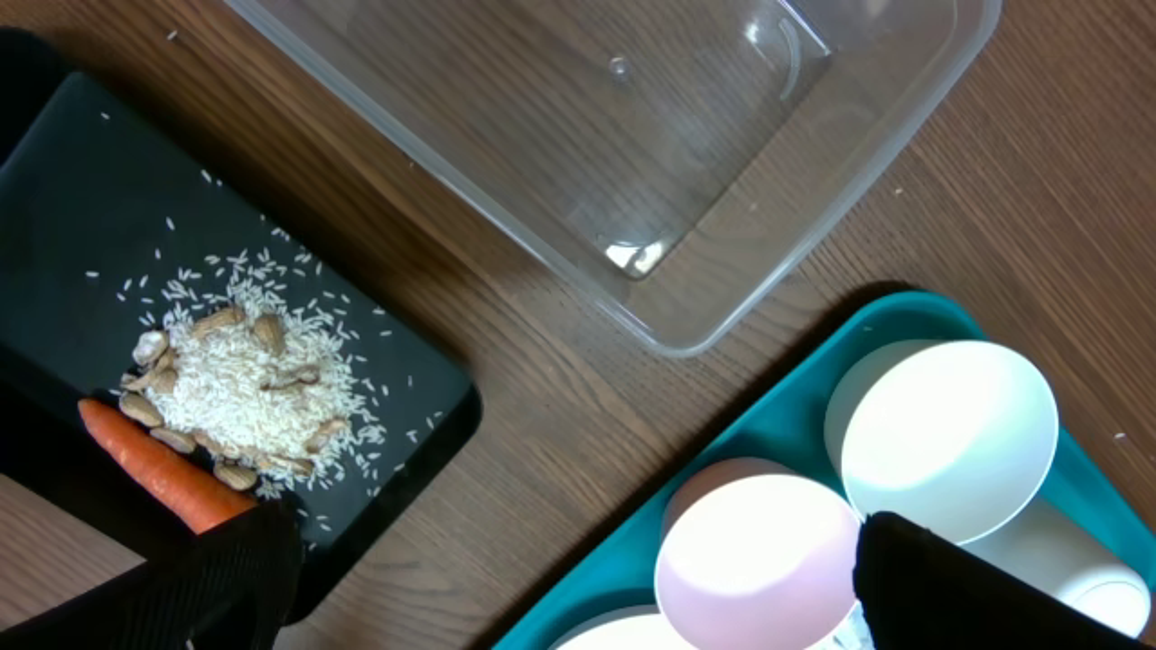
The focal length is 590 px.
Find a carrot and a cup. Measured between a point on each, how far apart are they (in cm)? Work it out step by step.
Carrot: pixel (194, 495), depth ≈ 31.3 cm
Cup: pixel (941, 427), depth ≈ 34.6 cm
Offset across the image ≈ 42.4 cm
Depth offset = 34.6 - 31.3 = 3.3 cm
Distance = √(offset across the image² + depth offset²) = √(42.4² + 3.3²) = 42.5 cm
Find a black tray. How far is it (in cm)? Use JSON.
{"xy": [98, 177], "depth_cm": 28.9}
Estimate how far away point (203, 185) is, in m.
0.293
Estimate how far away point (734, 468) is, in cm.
32.3
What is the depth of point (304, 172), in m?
0.299
